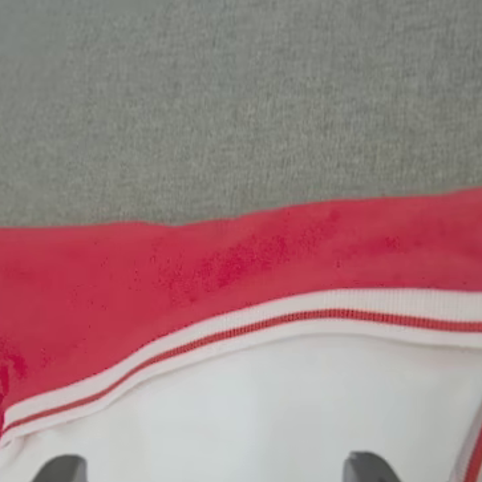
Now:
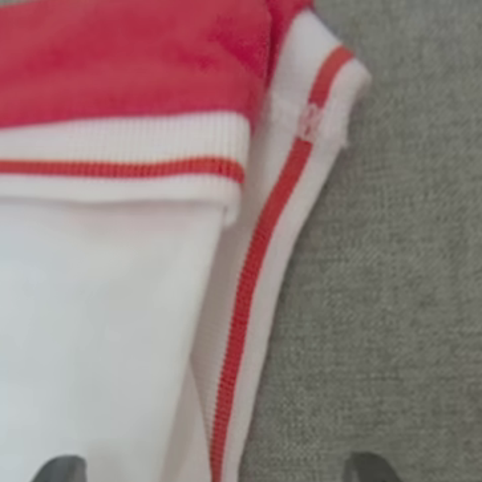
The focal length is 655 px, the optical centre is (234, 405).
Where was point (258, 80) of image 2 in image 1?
out of view
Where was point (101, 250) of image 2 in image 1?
[408, 367]
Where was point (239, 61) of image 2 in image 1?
out of view
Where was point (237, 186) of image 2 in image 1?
out of view
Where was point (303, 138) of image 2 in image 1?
out of view
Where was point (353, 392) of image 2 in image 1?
out of view
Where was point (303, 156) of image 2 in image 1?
out of view
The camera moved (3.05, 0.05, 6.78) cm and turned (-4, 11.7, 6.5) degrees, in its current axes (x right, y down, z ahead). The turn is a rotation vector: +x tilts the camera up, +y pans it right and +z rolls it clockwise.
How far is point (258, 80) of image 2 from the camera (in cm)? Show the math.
In image 1: out of view, so can't triangulate
Depth by eye: about 10.8 cm
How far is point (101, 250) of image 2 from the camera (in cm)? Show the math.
In image 1: (408, 367)
Lens distortion: small
With the camera's turn undone = (408, 367) rotated by (4, -11.7, -6.5) degrees = (264, 311)
Parallax in x = 264 - 101 = 163 px
Pixels from centre = 264 - 234 = 30 px
Depth = (focal length * move right - pixels from centre * move ahead) / parallax = (655 * 3.05 - 30 * 6.78) / 163 = (1997.75 - 203.4) / 163 = 1794.35 / 163 = 11.0 cm
